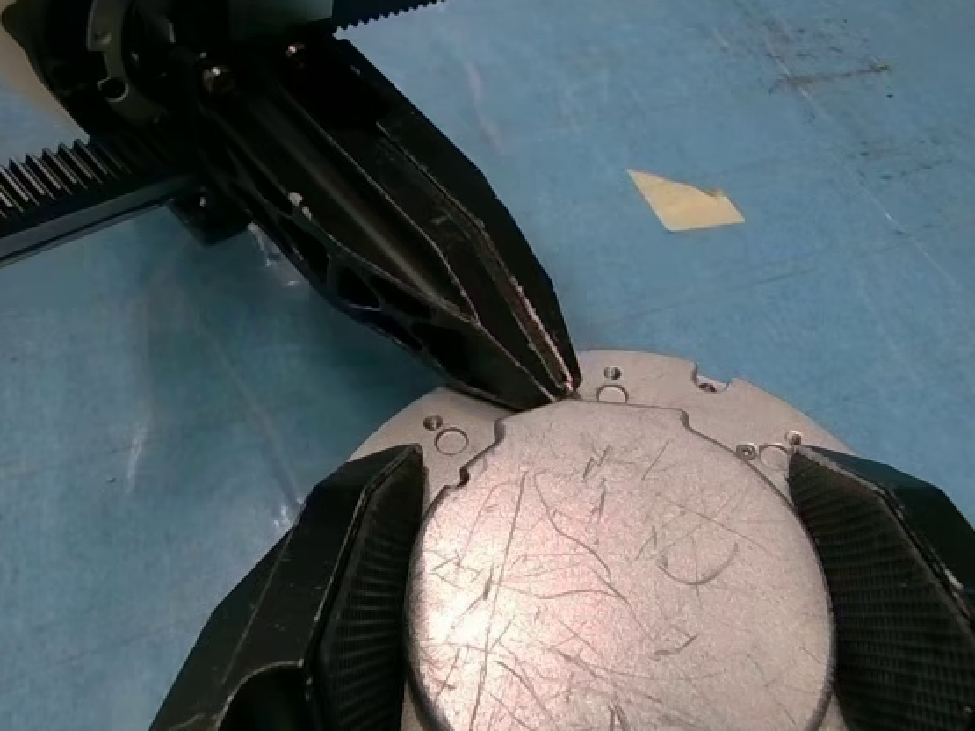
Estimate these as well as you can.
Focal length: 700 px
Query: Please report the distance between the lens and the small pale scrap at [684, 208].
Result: 191 mm
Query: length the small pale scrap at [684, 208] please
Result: 27 mm
